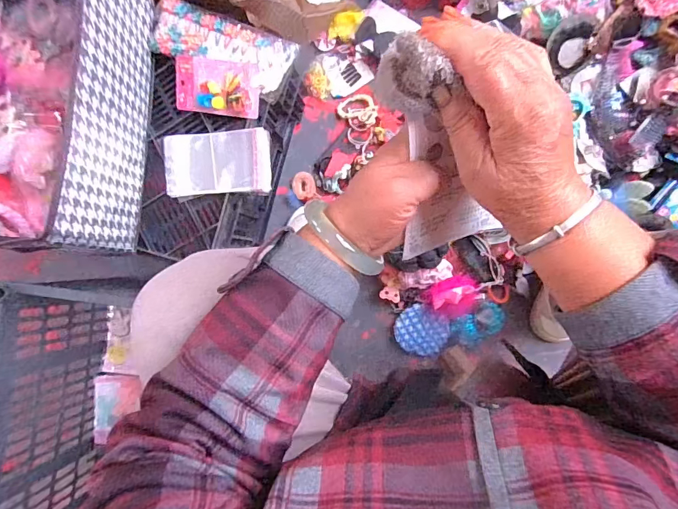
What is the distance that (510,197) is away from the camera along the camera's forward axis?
23.9cm

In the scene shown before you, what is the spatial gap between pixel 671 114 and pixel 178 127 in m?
0.81

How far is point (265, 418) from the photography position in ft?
0.95

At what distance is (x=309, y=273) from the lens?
0.929 feet

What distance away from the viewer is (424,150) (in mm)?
277

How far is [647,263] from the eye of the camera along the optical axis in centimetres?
24.2

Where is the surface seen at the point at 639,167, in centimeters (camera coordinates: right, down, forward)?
(51.7, -15.0, 70.9)

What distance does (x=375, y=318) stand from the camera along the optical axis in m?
0.80

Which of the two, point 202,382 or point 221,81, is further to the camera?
point 221,81

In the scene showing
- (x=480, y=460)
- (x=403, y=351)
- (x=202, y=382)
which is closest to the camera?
(x=480, y=460)

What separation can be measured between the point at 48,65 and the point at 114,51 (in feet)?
0.56

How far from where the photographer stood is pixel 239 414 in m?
0.28

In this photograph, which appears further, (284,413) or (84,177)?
(84,177)

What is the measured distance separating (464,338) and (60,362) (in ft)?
2.39

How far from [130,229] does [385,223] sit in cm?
51.0

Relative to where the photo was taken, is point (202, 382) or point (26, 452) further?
point (26, 452)

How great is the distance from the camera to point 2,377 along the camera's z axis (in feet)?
2.06

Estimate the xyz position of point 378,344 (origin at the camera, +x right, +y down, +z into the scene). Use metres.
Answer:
(0.076, 0.175, 0.800)

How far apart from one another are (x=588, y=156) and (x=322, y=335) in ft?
2.12

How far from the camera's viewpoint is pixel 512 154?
225 mm

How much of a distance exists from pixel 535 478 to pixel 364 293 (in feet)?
1.94

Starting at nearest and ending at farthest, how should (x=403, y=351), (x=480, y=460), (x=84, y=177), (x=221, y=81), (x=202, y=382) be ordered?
(x=480, y=460)
(x=202, y=382)
(x=84, y=177)
(x=221, y=81)
(x=403, y=351)

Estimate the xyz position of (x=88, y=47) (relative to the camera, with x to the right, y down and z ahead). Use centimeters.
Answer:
(-30.4, -25.1, 50.1)
